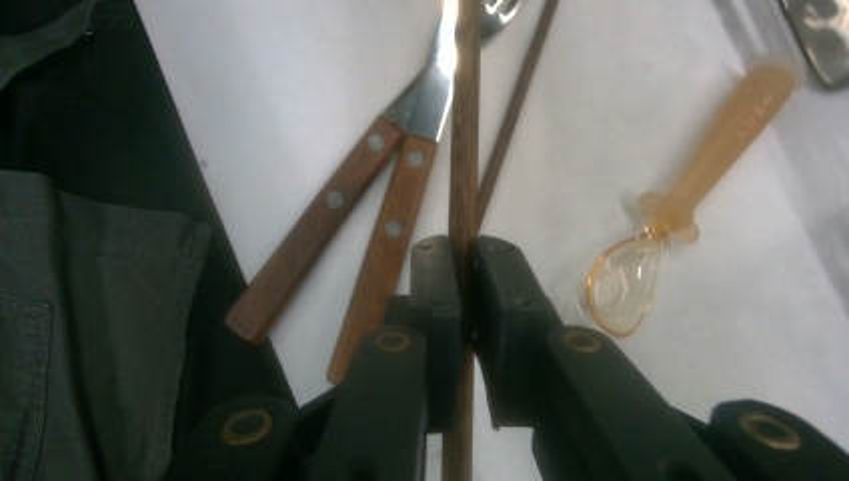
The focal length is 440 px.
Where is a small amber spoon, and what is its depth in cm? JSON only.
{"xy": [619, 279], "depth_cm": 17.5}
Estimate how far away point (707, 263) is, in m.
0.18
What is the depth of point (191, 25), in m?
0.17
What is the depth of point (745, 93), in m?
0.17
